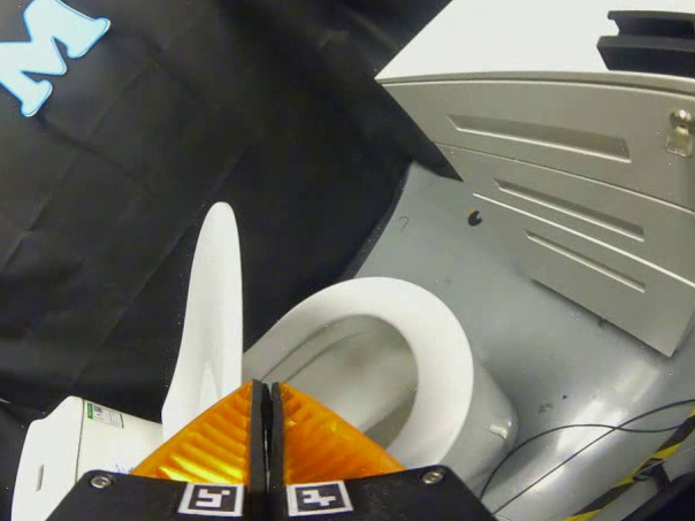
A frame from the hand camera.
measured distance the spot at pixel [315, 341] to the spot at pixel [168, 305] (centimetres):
69.9
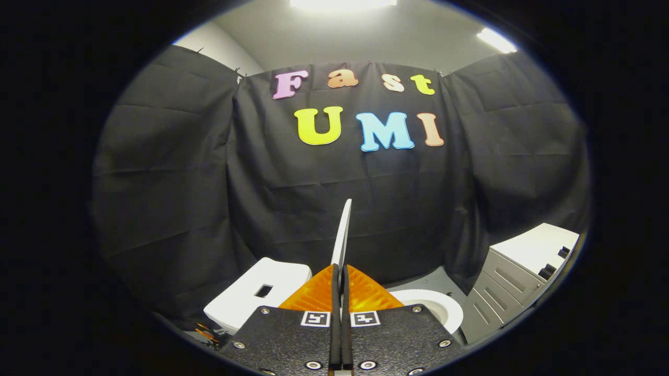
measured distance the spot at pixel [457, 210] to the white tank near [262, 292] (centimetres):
140.5
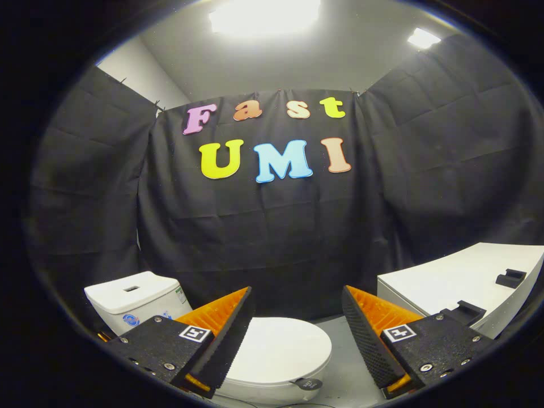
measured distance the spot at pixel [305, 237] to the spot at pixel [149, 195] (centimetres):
114.8
